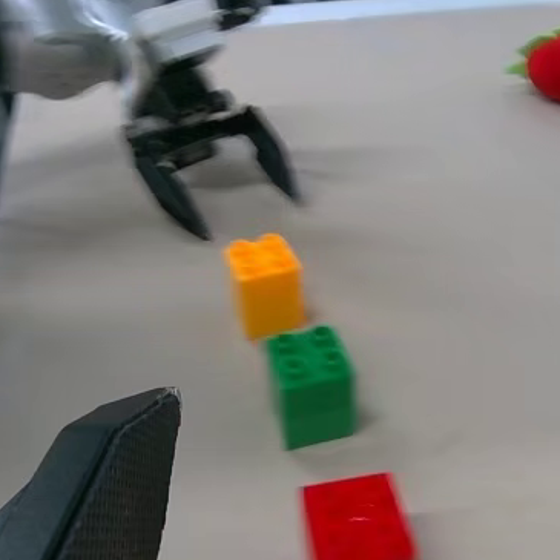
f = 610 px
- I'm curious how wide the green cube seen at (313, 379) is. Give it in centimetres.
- Maybe 3.1 centimetres.
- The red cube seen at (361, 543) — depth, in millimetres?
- It's about 176 millimetres away.
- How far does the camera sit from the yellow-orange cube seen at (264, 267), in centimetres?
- The yellow-orange cube seen at (264, 267) sits about 28.8 centimetres away.
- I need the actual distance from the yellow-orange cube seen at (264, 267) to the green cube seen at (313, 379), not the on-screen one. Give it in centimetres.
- approx 7.9 centimetres
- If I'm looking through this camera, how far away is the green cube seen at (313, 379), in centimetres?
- Maybe 23.1 centimetres.
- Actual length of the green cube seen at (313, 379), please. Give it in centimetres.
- 4.5 centimetres, roughly.
